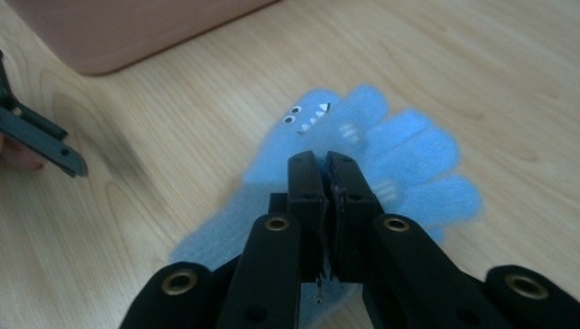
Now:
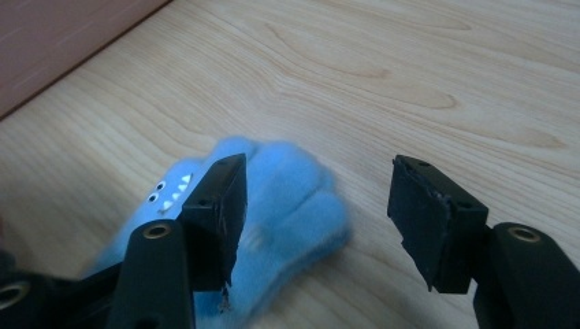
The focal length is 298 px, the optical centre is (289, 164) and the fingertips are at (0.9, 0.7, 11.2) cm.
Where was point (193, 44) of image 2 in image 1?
[314, 41]
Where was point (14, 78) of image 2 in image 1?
[163, 30]
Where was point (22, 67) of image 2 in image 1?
[172, 22]
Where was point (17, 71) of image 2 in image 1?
[167, 25]
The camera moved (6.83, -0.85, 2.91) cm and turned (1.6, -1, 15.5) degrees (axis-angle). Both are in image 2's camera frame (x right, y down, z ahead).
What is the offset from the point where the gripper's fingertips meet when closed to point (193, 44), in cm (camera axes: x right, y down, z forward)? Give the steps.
In image 1: (314, 41)
Lens distortion: small
Corrected for the turn = (314, 41) rotated by (-1.6, 1, -15.5) degrees = (287, 48)
Parallax in x = 287 - 193 = 94 px
Pixels from centre = 287 - 289 = -2 px
Depth = (focal length * move right - pixels from centre * move ahead) / parallax = (298 * 6.83 - (-2) * 2.91) / 94 = (2035.34 - (-5.82)) / 94 = 2041.16 / 94 = 21.7 cm
Right of the camera = (x - centre x) * depth / focal length = (193 - 289) * 21.7 / 298 = -7.0 cm
Down from the camera = (y - centre y) * depth / focal length = (44 - 164) * 21.7 / 298 = -8.7 cm
Offset = (right, down, depth) - fingertips = (-7.0, -8.7, 21.7) - (0.9, 0.7, 11.2) = (-7.9, -9.4, 10.5) cm
Between the fingers? no
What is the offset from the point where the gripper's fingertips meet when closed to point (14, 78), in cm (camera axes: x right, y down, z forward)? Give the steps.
In image 1: (163, 30)
Lens distortion: small
Corrected for the turn = (163, 30) rotated by (-1.6, 1, -15.5) degrees = (141, 78)
Parallax in x = 141 - 14 = 127 px
Pixels from centre = 141 - 289 = -148 px
Depth = (focal length * move right - pixels from centre * move ahead) / parallax = (298 * 6.83 - (-148) * 2.91) / 127 = (2035.34 - (-430.68)) / 127 = 2466.02 / 127 = 19.4 cm
Right of the camera ~ -18.1 cm
Down from the camera ~ -5.6 cm
Offset = (right, down, depth) - fingertips = (-18.1, -5.6, 19.4) - (0.9, 0.7, 11.2) = (-19.0, -6.3, 8.2) cm
Between the fingers? no
